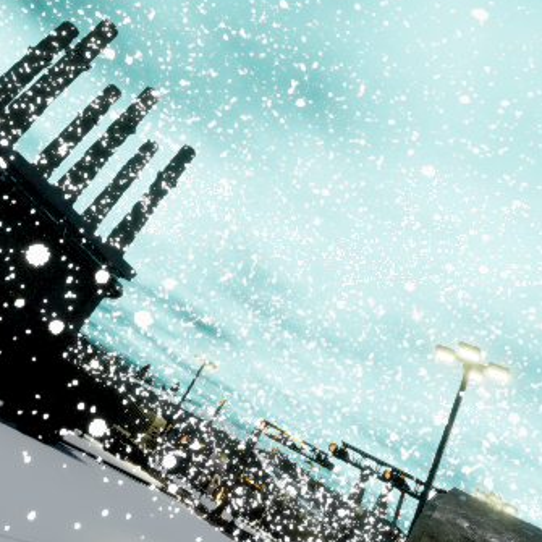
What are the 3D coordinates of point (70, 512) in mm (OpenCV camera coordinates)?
(-5881, 6882, 16201)

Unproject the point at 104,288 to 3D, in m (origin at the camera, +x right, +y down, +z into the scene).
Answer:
(-10.86, 0.87, 34.16)

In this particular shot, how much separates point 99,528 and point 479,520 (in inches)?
592

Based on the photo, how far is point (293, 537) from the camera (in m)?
76.7

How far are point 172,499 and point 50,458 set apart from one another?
735 inches

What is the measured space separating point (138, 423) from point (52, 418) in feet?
68.9

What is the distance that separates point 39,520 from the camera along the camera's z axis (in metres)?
13.4

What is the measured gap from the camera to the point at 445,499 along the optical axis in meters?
4.50

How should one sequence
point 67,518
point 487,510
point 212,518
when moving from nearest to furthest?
point 487,510 → point 67,518 → point 212,518

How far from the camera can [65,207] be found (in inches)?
1200

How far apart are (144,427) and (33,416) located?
72.0 feet

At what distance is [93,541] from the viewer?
1463cm

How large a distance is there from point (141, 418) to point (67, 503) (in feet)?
103

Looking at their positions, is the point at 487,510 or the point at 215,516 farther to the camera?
the point at 215,516

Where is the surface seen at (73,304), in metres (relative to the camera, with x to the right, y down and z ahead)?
(-12.89, 1.92, 34.36)

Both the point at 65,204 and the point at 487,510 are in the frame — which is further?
the point at 65,204

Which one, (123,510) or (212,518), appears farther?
(212,518)

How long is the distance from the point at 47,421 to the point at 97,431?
85.0ft

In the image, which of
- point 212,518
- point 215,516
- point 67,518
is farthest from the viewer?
point 215,516

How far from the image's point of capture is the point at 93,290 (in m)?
35.0

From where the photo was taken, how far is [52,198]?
97.2ft

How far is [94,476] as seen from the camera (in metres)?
26.5

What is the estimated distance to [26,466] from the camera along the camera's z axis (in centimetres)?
1852
